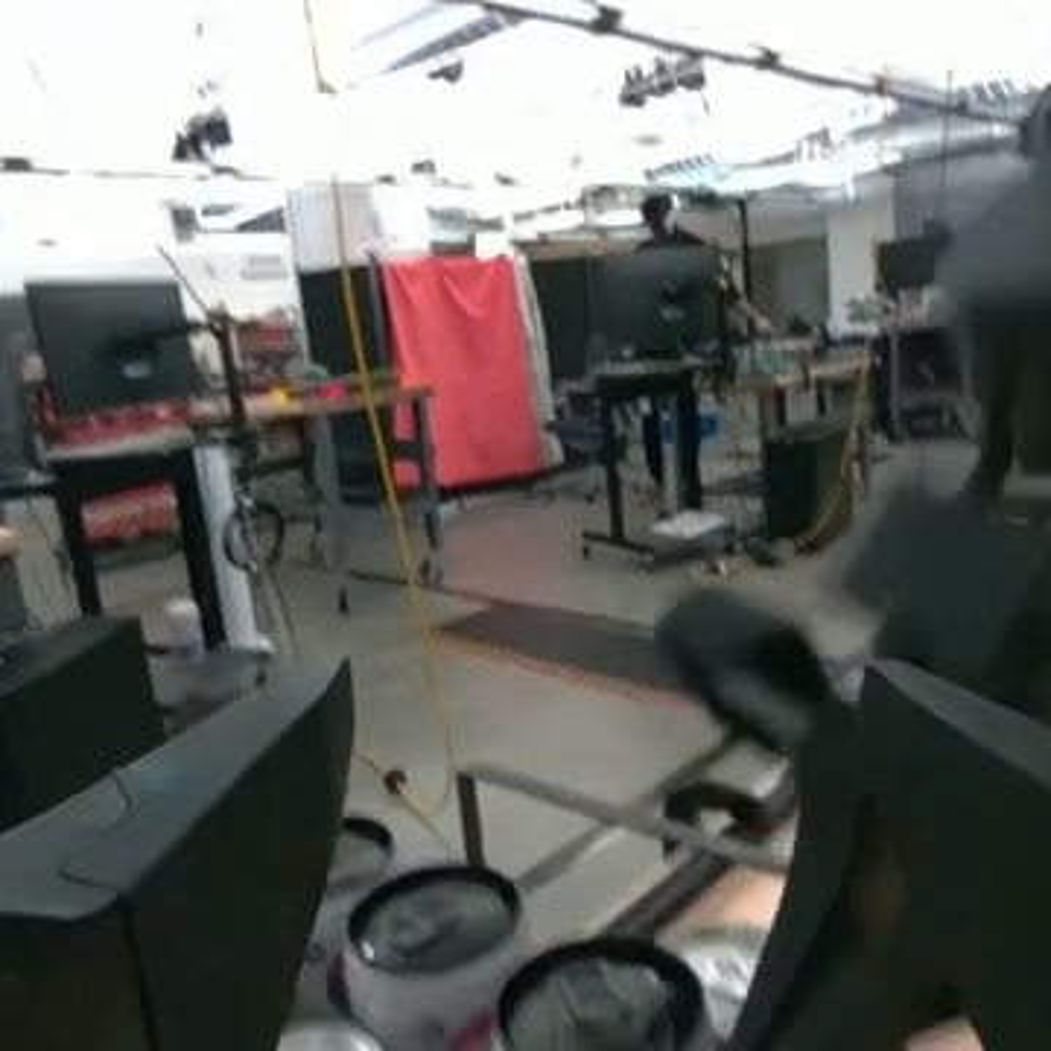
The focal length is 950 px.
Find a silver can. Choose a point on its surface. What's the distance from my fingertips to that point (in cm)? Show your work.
Where the fingertips would meet: at (610, 700), depth ≈ 11.0 cm
Silver can: at (439, 924), depth ≈ 28.5 cm
Ahead = object depth − fingertip depth = 28.5 − 11.0 = 17.5 cm
Right of the fingertips ≈ -3.5 cm
Down from the fingertips ≈ 9.8 cm
Straight-line distance = √(ahead² + right² + down²) = √(17.5² + (-3.5)² + 9.8²) = 20.4 cm
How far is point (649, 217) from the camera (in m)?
5.137
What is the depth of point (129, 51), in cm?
444.7
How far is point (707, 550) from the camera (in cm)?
448.4
